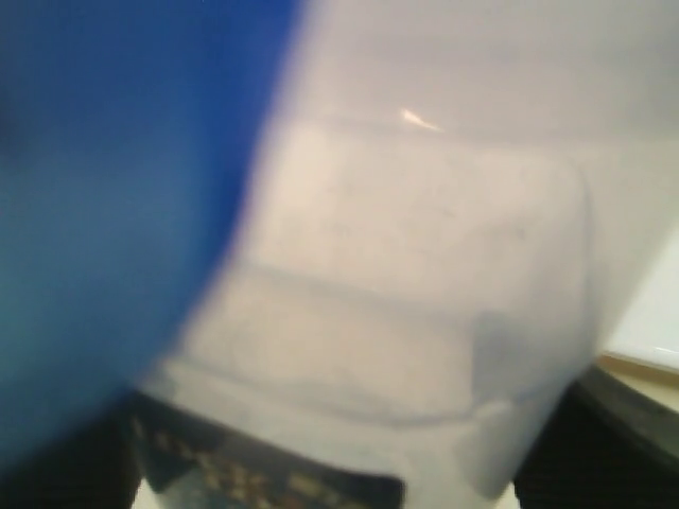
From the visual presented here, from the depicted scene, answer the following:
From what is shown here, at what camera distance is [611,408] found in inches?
3.04

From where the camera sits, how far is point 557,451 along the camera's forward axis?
0.288 feet

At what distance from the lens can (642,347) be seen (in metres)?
0.20
